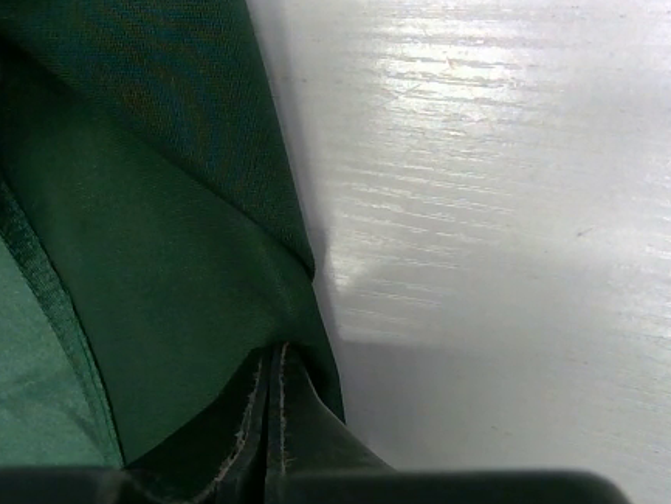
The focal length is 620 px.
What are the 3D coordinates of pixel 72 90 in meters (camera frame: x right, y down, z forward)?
(-0.064, -0.039, 0.147)

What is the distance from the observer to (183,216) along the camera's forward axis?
14.5 cm

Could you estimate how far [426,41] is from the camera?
12.4 centimetres

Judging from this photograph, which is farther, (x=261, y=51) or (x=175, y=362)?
(x=175, y=362)

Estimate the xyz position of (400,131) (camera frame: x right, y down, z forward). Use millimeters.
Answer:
(13, -25, 130)

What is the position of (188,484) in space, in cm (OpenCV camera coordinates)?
(-1.7, 2.7, 6.9)

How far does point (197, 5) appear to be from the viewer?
0.430 ft

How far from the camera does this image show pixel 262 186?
137 millimetres

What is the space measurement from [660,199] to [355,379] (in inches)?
2.90

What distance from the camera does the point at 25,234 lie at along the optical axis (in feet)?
0.55

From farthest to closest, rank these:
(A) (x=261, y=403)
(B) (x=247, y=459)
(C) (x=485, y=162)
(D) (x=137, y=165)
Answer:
(D) (x=137, y=165), (C) (x=485, y=162), (A) (x=261, y=403), (B) (x=247, y=459)

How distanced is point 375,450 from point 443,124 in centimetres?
7.7

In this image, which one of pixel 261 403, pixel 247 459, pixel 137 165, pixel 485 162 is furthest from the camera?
pixel 137 165

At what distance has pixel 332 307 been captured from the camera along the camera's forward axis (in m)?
0.14

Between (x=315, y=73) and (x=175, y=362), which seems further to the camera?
(x=175, y=362)

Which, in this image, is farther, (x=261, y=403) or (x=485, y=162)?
(x=485, y=162)

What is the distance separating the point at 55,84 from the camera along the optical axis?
149mm

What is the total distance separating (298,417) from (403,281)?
0.05m

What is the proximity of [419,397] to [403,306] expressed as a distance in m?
0.02

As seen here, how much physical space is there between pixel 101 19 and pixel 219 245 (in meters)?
0.06

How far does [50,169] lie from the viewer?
157mm

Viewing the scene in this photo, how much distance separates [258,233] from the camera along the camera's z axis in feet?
0.46

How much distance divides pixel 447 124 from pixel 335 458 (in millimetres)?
73
